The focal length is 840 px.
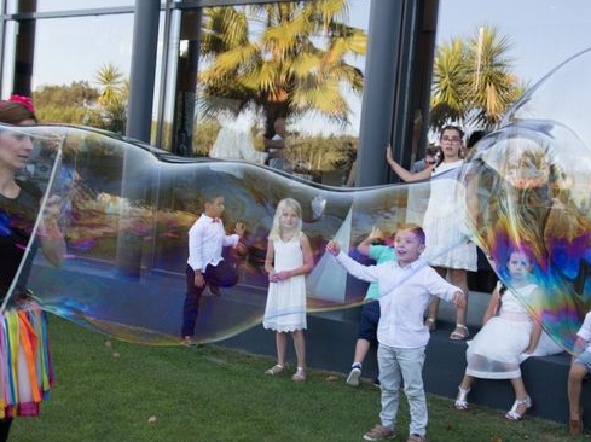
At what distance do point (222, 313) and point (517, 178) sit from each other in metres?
1.57

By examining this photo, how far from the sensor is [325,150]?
337 inches

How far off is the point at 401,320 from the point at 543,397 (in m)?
1.51

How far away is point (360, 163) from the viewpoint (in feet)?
24.6

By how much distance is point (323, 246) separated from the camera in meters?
4.16

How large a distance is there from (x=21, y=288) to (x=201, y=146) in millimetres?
6669

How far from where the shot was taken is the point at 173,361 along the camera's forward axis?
6981 mm

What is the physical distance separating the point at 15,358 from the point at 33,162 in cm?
76

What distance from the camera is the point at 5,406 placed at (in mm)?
3126

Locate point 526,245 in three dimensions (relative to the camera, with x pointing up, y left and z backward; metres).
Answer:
(-0.12, -1.08, -3.91)

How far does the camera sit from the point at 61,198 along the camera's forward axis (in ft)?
11.3

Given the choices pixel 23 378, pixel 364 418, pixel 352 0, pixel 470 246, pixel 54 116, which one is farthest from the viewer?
pixel 54 116

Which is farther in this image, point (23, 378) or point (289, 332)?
point (289, 332)

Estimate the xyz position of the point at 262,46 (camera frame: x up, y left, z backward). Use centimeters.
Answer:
(191, 36, -920)

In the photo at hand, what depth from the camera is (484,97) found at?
24.4 feet

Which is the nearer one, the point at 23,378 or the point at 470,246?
the point at 23,378

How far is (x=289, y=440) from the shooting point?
16.7 feet

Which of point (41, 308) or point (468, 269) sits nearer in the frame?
point (41, 308)

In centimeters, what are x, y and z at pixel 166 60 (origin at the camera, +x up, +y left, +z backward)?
(189, 152, -992)

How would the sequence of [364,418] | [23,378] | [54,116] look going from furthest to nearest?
[54,116], [364,418], [23,378]

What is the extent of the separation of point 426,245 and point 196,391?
7.86ft

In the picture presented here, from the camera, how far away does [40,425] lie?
5078 mm

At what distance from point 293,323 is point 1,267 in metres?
3.42
